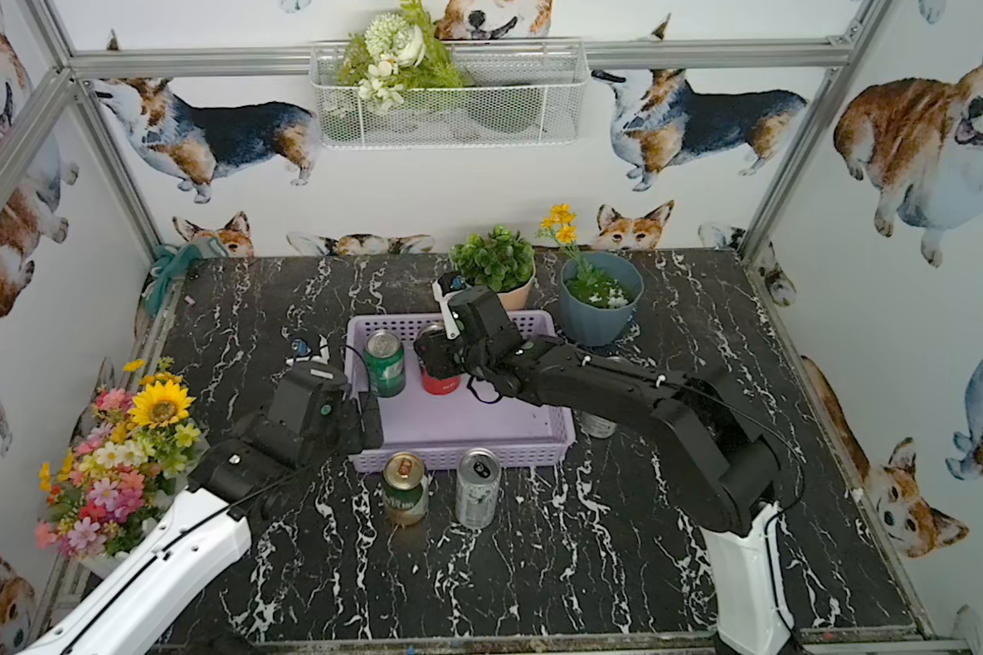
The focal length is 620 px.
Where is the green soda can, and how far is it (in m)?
(385, 356), 0.958 m
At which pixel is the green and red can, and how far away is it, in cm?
(404, 484), 82.4 cm
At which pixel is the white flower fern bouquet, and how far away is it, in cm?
(396, 53), 79.6 cm
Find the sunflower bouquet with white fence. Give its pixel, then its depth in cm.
(137, 450), 77.9 cm
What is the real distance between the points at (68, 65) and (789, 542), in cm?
125.5
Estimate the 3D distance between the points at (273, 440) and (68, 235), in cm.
58.9
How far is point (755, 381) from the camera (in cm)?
104.8
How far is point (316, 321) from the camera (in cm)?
114.5
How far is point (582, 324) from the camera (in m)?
1.041
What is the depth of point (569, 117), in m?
0.978
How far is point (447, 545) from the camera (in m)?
0.878
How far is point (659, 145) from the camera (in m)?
1.101
